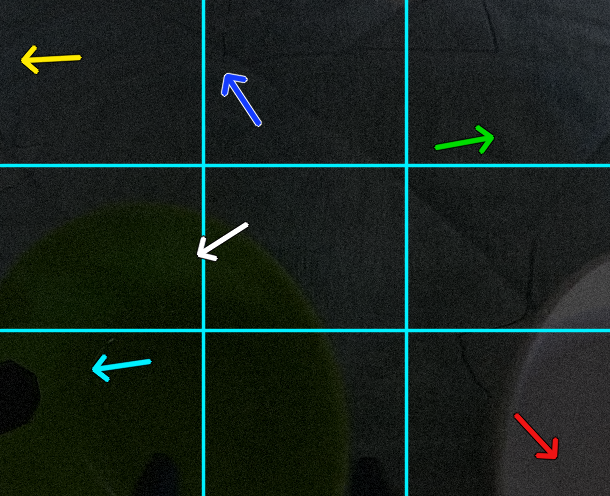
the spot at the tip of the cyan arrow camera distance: 14 cm
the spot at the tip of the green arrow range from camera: 15 cm
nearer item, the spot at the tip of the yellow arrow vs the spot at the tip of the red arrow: the spot at the tip of the red arrow
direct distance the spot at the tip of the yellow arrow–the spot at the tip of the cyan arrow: 20 cm
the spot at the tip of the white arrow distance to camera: 12 cm
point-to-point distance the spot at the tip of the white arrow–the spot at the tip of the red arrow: 12 cm
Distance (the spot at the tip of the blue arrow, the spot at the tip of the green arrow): 11 cm
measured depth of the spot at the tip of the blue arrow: 18 cm
